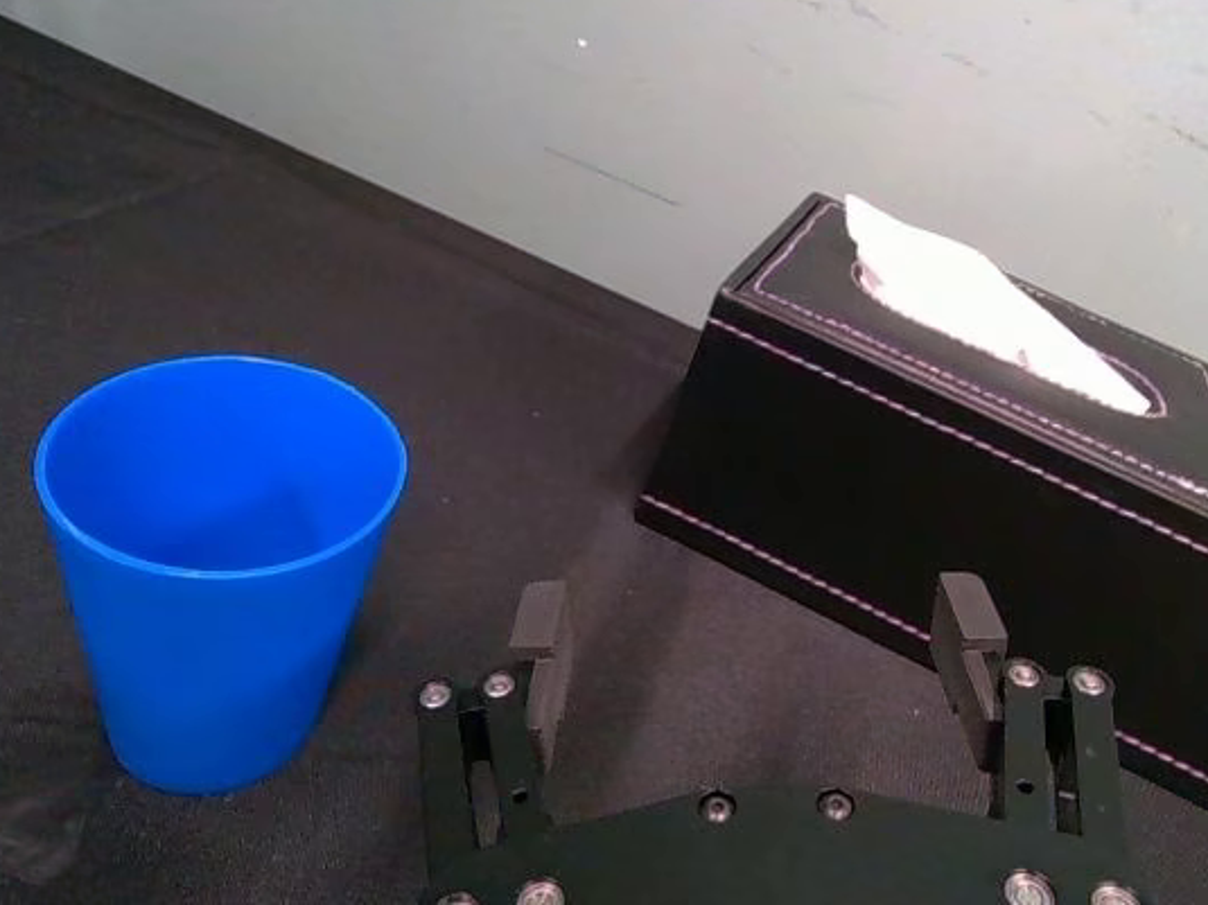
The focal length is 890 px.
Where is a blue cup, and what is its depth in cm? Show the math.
Pixel: (220, 493)
Edges: (189, 358), (300, 745)
Size in pixels = √((300 - 189)² + (745 - 358)²) = 403 px
Actual size ≈ 8.9 cm
Depth = focal length · actual size / size in pixels = 890 · 8.9 / 403 = 19.7 cm
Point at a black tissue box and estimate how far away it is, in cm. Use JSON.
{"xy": [1202, 549], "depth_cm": 24.5}
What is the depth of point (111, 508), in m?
0.180
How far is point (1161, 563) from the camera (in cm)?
25.1
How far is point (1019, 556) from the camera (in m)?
0.267
